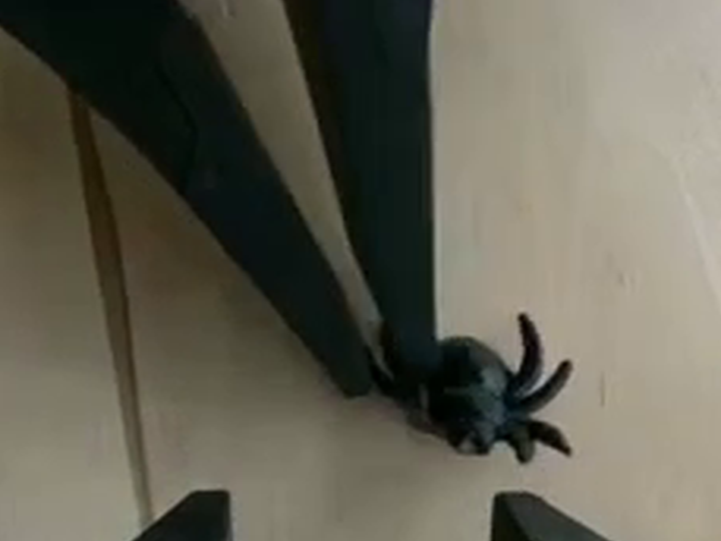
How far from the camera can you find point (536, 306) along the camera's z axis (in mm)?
149

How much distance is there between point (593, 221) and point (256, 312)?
0.052 metres

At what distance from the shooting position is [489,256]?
0.151m

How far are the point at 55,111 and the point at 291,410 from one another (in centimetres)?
5.5

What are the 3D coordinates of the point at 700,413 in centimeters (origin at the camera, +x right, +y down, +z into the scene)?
(4.8, 2.0, 14.7)

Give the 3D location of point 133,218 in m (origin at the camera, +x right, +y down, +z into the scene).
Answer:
(-0.032, -0.007, 0.143)

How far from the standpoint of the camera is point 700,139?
0.542 feet

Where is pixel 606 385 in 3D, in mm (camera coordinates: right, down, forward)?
(34, 16, 146)

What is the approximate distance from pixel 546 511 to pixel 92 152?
0.082 metres

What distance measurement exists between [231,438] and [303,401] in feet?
0.036

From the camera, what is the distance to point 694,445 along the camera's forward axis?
145 millimetres

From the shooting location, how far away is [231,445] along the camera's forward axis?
0.435ft

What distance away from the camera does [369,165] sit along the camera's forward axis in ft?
0.391

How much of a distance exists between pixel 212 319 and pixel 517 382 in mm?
43

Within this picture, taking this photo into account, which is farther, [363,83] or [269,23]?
[269,23]

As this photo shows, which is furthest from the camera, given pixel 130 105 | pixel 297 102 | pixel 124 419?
pixel 297 102

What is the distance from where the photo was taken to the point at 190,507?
97 millimetres

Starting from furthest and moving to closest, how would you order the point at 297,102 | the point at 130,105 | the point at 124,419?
the point at 297,102 > the point at 124,419 > the point at 130,105

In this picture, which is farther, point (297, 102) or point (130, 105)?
point (297, 102)

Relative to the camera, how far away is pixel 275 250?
4.78 inches

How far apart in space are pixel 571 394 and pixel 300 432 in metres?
0.039

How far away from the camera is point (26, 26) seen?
10.3 cm
